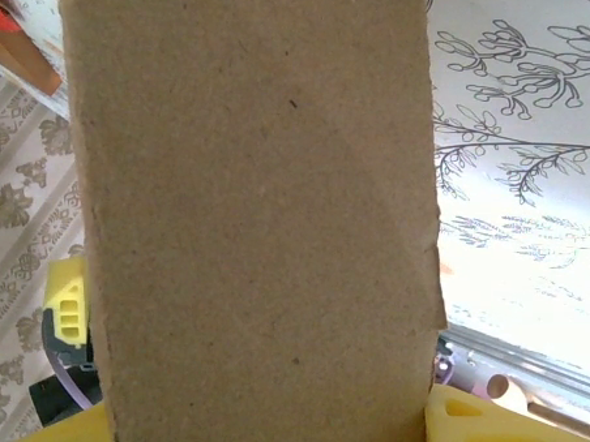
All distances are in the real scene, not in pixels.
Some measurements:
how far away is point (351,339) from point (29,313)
Around 81.6 cm.
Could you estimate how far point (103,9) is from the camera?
Around 5.8 cm.
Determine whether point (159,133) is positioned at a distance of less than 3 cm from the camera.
No.
